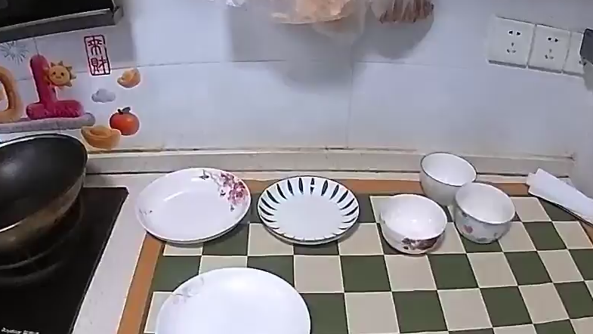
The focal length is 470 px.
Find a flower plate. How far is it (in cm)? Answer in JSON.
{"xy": [193, 206], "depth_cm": 85.9}
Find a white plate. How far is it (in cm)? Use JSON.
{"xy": [233, 327], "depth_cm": 64.6}
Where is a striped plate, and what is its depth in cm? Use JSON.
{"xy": [308, 210], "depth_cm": 82.8}
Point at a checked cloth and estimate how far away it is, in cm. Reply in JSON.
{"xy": [459, 304], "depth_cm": 64.2}
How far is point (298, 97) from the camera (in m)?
0.837
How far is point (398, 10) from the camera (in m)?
0.649
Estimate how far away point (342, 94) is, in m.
0.823
